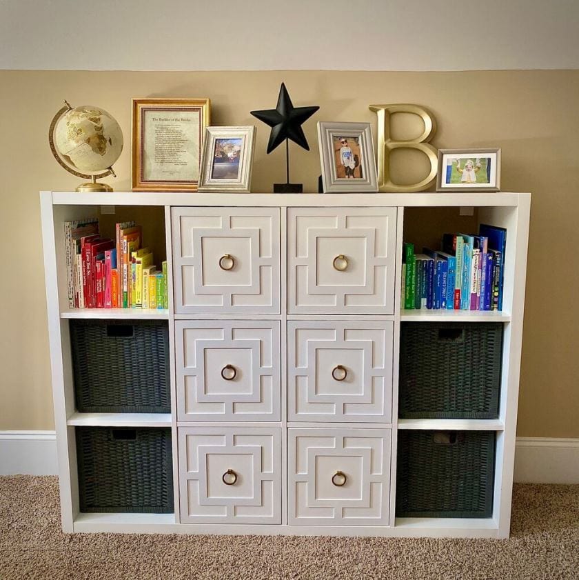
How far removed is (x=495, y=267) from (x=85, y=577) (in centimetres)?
160

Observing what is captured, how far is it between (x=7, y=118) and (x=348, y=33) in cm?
133

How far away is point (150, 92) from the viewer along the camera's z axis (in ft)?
6.87

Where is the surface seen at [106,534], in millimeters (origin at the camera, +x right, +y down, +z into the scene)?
(-624, 834, 1892)

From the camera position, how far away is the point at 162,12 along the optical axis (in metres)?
2.03

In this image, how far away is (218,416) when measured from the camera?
184cm

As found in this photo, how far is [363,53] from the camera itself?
6.72 ft

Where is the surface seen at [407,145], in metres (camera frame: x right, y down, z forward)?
(0.44, -0.54, 2.06)

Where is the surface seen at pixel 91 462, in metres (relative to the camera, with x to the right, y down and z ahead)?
(-0.69, 0.60, 1.93)

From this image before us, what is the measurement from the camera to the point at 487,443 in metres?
1.88

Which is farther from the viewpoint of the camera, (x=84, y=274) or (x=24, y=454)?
(x=24, y=454)

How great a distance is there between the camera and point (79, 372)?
6.17 feet

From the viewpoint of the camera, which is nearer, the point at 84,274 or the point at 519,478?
the point at 84,274

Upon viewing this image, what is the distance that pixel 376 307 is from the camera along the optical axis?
5.80 ft

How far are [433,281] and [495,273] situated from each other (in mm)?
198

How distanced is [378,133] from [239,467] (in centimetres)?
130

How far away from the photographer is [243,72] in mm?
2068

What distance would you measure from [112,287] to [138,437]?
519 millimetres

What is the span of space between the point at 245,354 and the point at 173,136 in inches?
34.0

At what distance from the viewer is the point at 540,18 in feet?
6.61

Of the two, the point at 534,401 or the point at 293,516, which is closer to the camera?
the point at 293,516
